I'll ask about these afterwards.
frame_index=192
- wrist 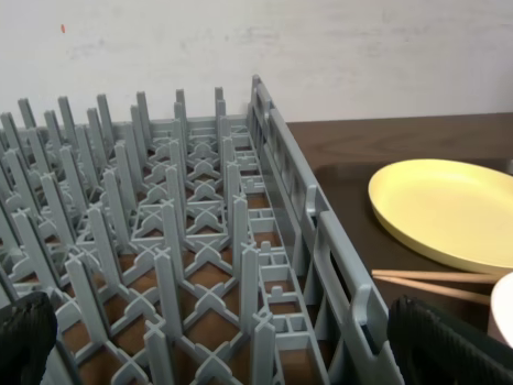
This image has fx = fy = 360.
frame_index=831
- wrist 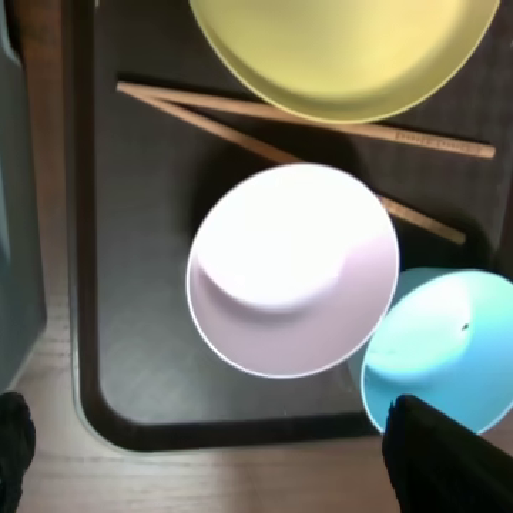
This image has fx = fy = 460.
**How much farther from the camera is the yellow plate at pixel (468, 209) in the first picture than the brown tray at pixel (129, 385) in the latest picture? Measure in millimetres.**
83 millimetres

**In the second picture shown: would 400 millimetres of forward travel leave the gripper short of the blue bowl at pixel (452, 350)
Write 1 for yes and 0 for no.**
0

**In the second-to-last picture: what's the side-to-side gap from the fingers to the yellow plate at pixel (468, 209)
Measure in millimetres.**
269 millimetres right

